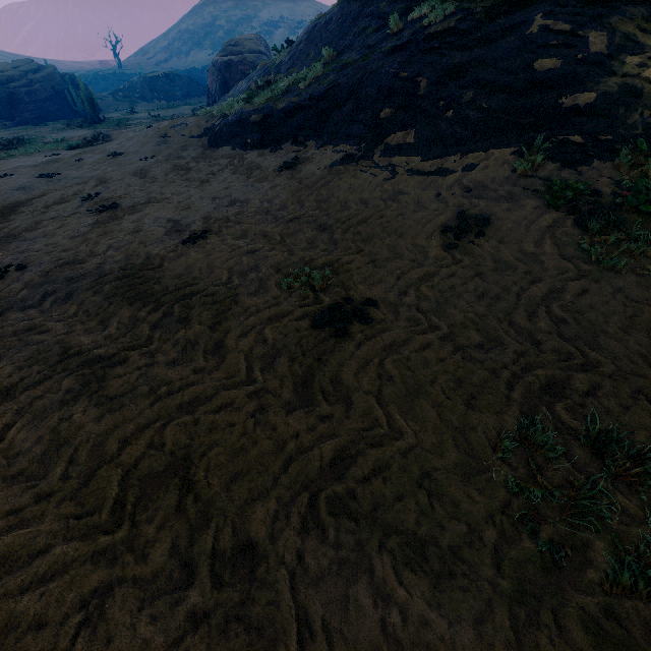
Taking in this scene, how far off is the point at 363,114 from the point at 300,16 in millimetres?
88305

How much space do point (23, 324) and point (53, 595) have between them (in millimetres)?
3573

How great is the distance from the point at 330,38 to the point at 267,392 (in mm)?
15493

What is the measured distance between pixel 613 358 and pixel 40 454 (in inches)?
191

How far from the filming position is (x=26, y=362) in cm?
347

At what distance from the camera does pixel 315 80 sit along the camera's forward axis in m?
11.0

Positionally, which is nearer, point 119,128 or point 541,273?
point 541,273

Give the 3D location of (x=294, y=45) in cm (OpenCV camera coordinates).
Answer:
(-139, -1256, 1459)

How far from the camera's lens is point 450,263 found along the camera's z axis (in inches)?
172

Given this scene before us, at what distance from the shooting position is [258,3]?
73.9 meters

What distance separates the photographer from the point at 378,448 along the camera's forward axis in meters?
2.41

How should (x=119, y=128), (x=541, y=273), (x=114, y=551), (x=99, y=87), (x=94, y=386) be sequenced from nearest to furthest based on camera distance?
(x=114, y=551) → (x=94, y=386) → (x=541, y=273) → (x=119, y=128) → (x=99, y=87)

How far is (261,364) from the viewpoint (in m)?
3.25

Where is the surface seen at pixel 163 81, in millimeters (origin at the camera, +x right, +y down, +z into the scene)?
(-20950, -31458, 42031)

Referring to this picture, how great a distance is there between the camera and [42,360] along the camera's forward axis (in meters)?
3.49

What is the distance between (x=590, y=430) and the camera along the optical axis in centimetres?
232

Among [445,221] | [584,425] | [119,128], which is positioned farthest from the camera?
[119,128]

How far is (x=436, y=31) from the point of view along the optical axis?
7.90 m

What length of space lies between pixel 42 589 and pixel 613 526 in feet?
10.3

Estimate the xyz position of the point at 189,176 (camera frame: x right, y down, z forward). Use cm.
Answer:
(-402, -441, 962)

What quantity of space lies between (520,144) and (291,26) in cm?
8780

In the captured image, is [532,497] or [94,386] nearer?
[532,497]

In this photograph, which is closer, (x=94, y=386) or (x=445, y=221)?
(x=94, y=386)
